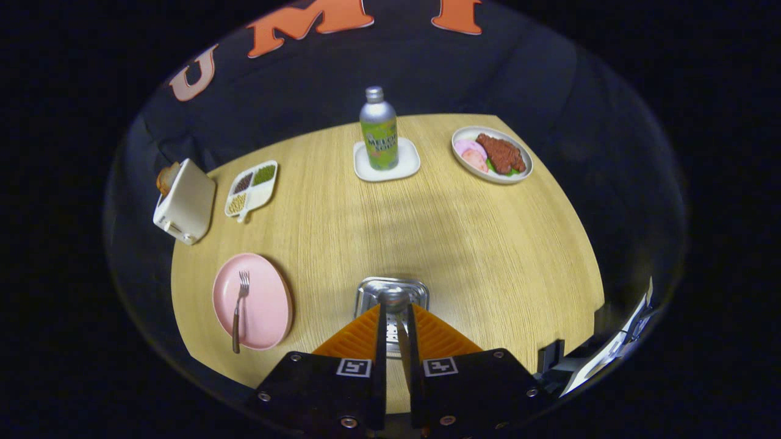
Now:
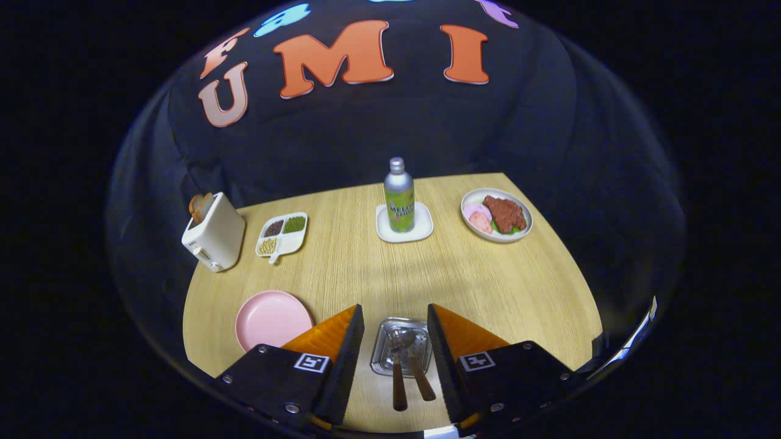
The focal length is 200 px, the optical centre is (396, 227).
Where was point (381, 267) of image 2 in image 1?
[361, 211]
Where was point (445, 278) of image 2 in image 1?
[436, 222]
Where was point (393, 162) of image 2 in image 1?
[369, 90]
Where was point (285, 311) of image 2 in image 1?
[257, 275]
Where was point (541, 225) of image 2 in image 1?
[541, 171]
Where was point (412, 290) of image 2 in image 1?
[398, 237]
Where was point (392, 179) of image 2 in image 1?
[368, 109]
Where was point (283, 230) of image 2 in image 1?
[252, 183]
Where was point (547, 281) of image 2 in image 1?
[551, 232]
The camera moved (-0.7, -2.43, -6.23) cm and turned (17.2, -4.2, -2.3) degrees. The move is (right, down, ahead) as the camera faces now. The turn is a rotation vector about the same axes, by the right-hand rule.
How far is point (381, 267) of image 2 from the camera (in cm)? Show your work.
In image 1: (361, 211)
Lens distortion: small
Without the rotation = (361, 211) rotated by (-17.2, 4.2, 2.3) degrees = (375, 271)
Disparity in x = 375 − 381 = -6 px, too small to triangulate
Depth ≈ 41.4 cm
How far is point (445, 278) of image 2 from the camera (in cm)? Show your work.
In image 1: (436, 222)
Lens distortion: too large to triangulate
Depth ≈ 37.5 cm
